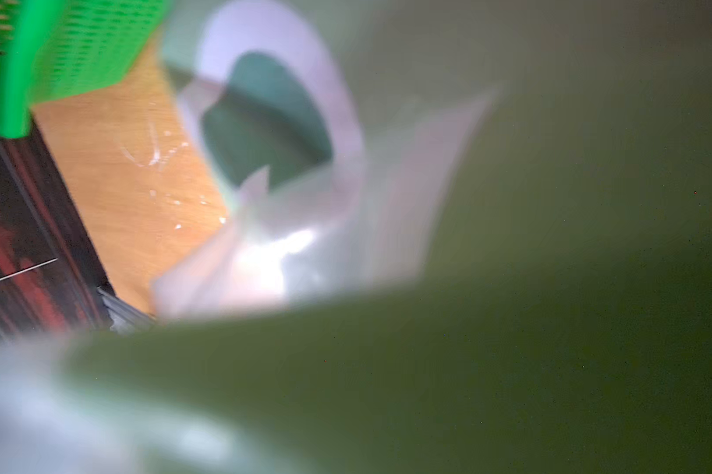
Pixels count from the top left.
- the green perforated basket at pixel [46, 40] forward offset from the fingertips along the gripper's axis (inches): 4
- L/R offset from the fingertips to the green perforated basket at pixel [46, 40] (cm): left by 15
